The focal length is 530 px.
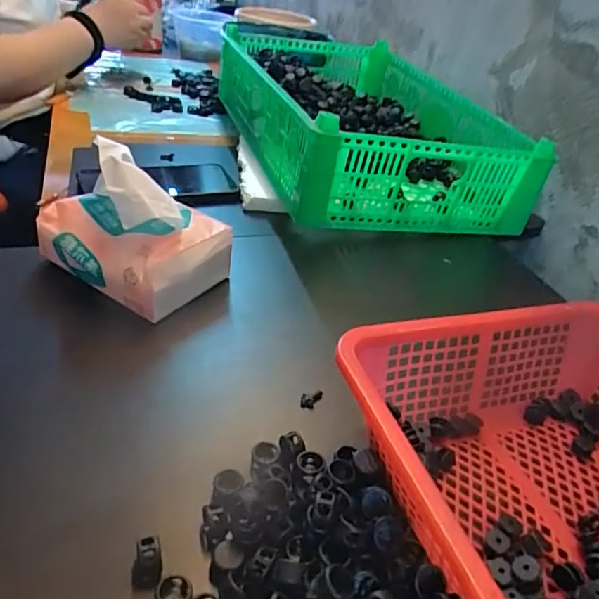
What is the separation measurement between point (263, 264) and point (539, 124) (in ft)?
1.446

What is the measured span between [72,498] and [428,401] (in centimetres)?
22.3

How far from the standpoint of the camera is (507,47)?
0.729 metres

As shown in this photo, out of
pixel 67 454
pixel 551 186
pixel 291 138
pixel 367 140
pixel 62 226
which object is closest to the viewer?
pixel 67 454

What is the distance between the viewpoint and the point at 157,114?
812 mm

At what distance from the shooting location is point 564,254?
0.663 meters

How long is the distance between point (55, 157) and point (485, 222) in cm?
57.1

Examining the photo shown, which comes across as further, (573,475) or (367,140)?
(367,140)

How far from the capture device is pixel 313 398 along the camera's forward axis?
36.9 centimetres

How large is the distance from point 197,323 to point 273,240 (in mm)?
148

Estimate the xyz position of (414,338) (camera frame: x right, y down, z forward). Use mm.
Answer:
(71, 24, 330)

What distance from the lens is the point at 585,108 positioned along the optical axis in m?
0.613

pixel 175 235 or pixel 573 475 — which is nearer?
pixel 573 475

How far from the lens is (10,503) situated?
0.283 meters

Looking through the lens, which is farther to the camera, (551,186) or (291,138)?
(551,186)

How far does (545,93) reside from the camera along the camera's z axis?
0.678 metres

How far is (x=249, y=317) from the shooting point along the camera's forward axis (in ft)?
1.444

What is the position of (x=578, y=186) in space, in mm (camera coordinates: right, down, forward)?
(334, -135, 636)

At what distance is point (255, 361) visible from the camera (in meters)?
0.395

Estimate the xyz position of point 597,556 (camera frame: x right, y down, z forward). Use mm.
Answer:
(157, 136, 281)

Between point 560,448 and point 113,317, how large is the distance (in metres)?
0.339

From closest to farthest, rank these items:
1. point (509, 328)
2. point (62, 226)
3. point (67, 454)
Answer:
point (67, 454) < point (509, 328) < point (62, 226)

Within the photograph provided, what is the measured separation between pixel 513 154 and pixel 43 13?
0.709 m
